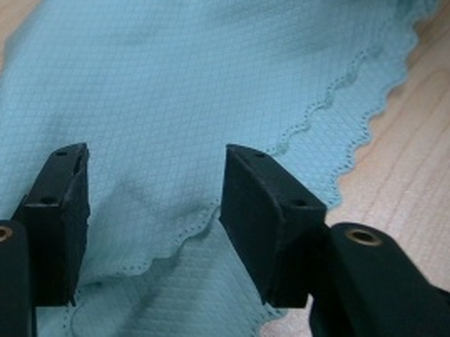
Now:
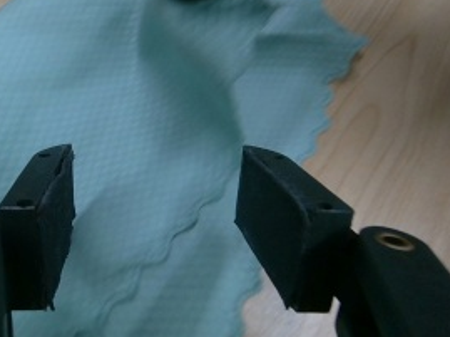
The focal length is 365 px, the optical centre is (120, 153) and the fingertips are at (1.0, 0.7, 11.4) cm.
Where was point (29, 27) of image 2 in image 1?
out of view
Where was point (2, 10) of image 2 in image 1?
out of view
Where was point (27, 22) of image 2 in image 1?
out of view
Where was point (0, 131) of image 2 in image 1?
[79, 81]
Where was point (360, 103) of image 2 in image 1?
[431, 66]
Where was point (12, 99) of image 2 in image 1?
[90, 52]
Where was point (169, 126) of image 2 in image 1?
[236, 83]
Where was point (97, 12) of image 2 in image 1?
out of view
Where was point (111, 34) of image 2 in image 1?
out of view
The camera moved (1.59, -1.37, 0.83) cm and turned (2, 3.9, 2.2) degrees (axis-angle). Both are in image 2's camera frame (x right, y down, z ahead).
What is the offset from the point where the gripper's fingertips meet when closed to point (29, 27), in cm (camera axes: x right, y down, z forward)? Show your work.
Match in image 1: out of view, so can't triangulate
Estimated depth ≈ 13.8 cm
Right of the camera = (x - centre x) * depth / focal length = (29 - 120) * 13.8 / 365 = -3.4 cm
Down from the camera = (y - centre y) * depth / focal length = (27 - 153) * 13.8 / 365 = -4.8 cm
Offset = (right, down, depth) - fingertips = (-3.4, -4.8, 13.8) - (1.0, 0.7, 11.4) = (-4.4, -5.5, 2.4) cm
Between the fingers? no
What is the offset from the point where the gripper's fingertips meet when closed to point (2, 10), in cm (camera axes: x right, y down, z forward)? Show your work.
Match in image 1: out of view, so can't triangulate
Estimated depth ≈ 14.0 cm
Right of the camera = (x - centre x) * depth / focal length = (2 - 120) * 14.0 / 365 = -4.5 cm
Down from the camera = (y - centre y) * depth / focal length = (10 - 153) * 14.0 / 365 = -5.5 cm
Offset = (right, down, depth) - fingertips = (-4.5, -5.5, 14.0) - (1.0, 0.7, 11.4) = (-5.5, -6.2, 2.6) cm
Between the fingers? no
